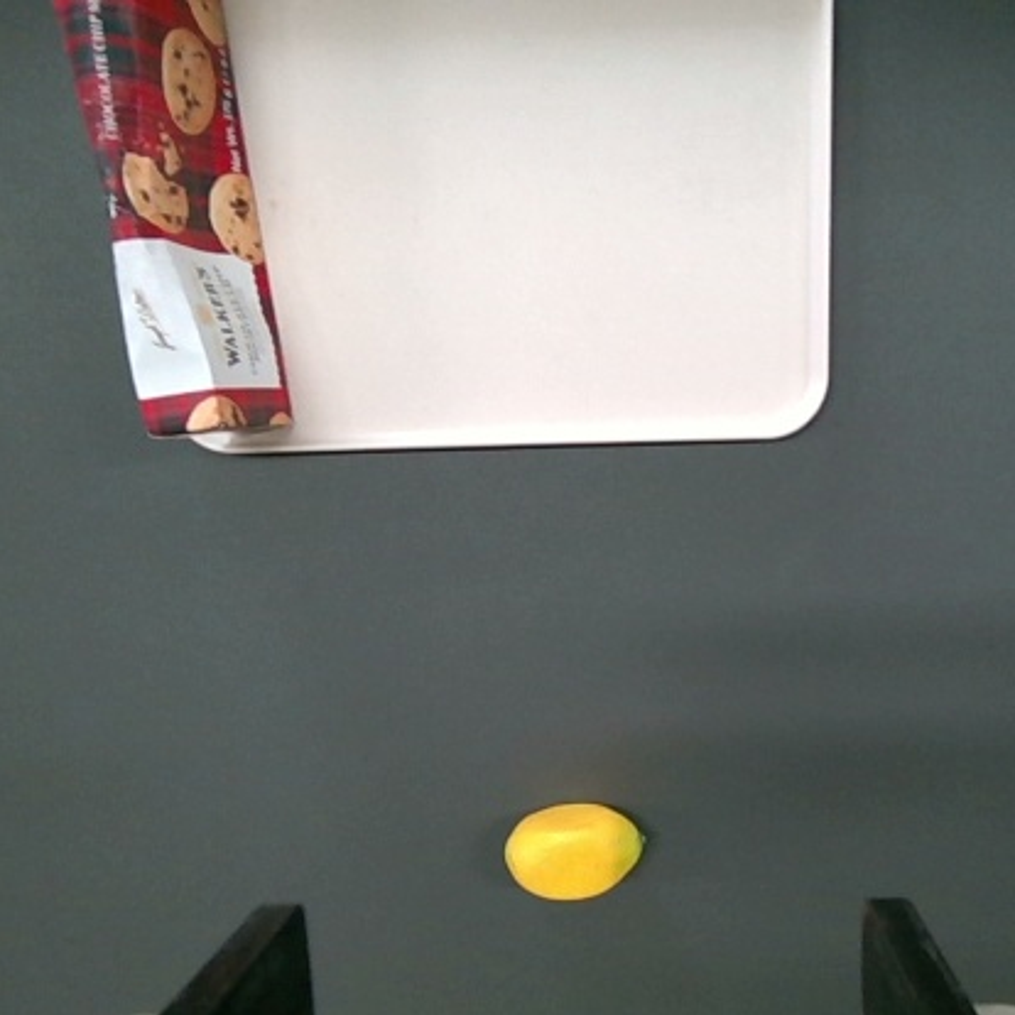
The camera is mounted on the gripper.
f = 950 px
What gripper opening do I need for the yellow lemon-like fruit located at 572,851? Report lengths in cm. Something like 5.9 cm.
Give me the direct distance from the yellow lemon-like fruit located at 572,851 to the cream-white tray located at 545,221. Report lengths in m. The distance is about 0.366 m.
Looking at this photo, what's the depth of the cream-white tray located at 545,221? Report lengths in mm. About 528 mm from the camera.
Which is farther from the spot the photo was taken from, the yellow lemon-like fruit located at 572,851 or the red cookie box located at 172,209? The yellow lemon-like fruit, I'd say.
